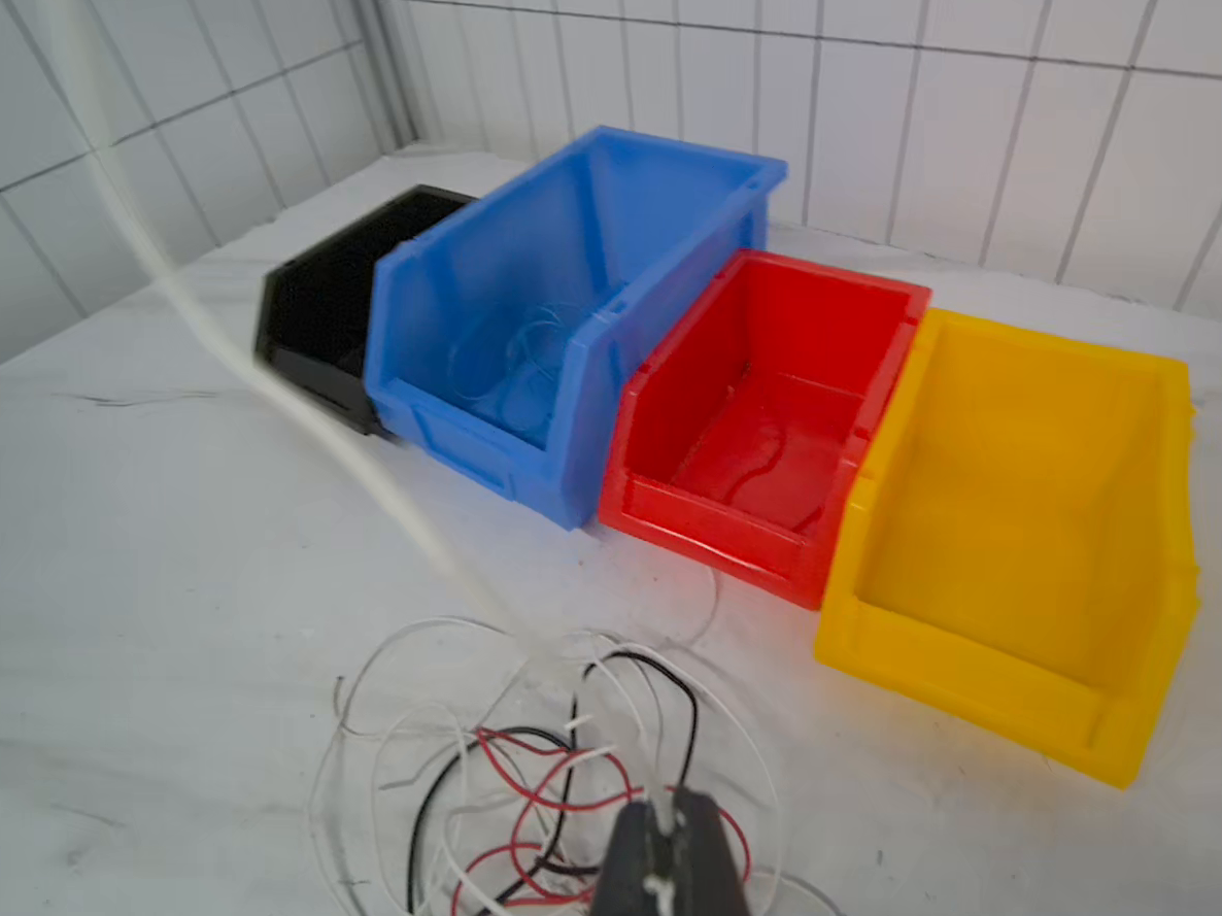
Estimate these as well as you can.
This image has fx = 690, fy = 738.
farther from viewpoint the yellow plastic bin @ <1013, 568> vs the blue bin @ <539, 294>: the blue bin
the yellow plastic bin @ <1013, 568> longest visible dimension: 182 mm
distance from the black tray @ <312, 328> to the blue bin @ <539, 294>: 163 mm
